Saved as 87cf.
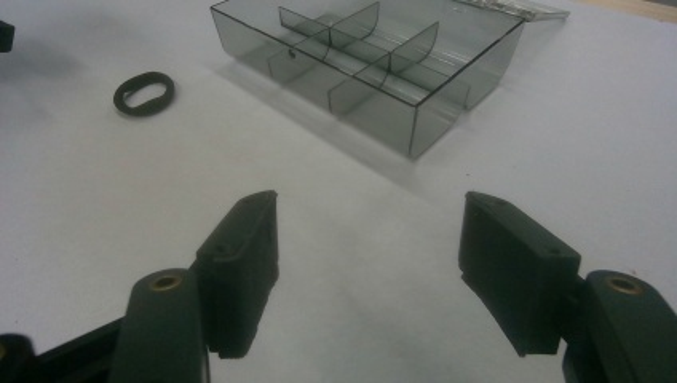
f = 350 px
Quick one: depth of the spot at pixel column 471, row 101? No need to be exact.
approximately 22 centimetres
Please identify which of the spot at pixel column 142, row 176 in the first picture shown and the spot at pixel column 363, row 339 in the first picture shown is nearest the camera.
the spot at pixel column 363, row 339 in the first picture shown
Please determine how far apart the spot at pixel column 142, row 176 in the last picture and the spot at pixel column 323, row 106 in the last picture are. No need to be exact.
approximately 12 centimetres
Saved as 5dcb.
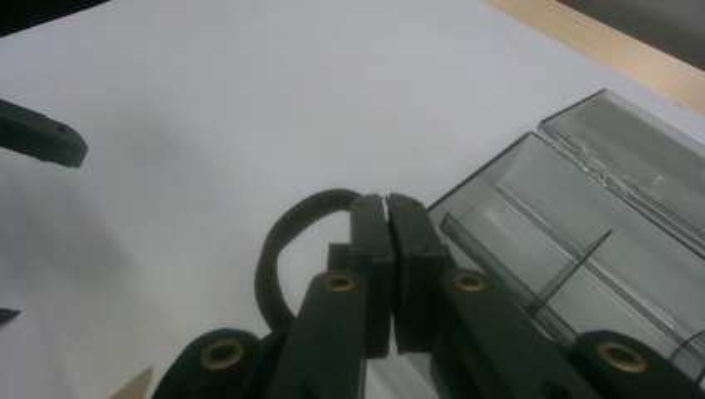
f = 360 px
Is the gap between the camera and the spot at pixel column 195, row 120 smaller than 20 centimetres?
no
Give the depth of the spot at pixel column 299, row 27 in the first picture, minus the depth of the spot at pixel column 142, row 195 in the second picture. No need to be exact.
8 centimetres
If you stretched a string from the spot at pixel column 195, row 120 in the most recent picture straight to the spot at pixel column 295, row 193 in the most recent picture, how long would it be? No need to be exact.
approximately 10 centimetres
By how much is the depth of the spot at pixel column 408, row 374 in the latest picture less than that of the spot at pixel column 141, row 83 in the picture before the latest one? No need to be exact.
10 centimetres
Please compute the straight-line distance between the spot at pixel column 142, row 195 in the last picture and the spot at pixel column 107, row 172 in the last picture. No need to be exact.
approximately 3 centimetres
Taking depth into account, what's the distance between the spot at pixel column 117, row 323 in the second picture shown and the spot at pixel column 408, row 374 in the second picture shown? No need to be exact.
approximately 15 centimetres
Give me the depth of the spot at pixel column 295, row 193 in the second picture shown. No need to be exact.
approximately 22 centimetres
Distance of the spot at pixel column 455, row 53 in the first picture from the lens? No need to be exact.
approximately 27 centimetres
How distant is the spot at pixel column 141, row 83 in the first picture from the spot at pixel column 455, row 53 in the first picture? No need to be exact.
approximately 25 centimetres
